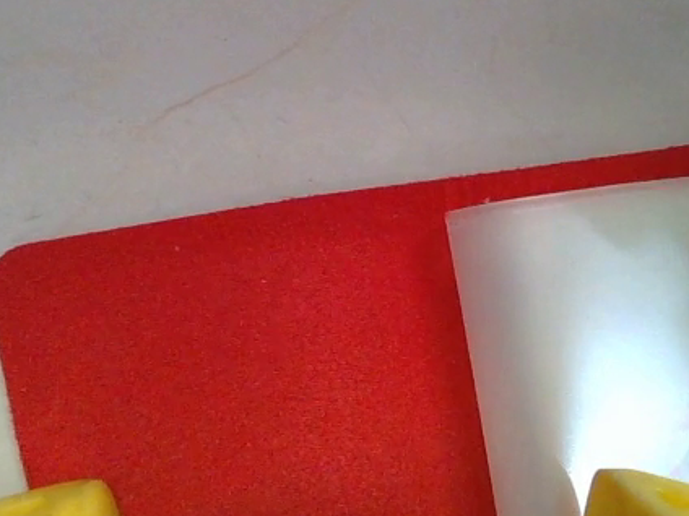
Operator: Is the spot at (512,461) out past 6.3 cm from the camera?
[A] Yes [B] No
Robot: [A]
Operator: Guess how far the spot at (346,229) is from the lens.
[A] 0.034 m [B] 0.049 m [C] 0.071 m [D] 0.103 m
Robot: [D]
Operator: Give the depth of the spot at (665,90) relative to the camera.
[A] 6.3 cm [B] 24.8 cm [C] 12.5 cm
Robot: [C]
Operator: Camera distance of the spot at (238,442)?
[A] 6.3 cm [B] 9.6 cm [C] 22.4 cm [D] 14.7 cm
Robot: [B]
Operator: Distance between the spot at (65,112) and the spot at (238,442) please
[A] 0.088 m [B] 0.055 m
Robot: [B]
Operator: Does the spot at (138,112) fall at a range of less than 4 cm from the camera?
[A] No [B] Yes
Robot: [A]
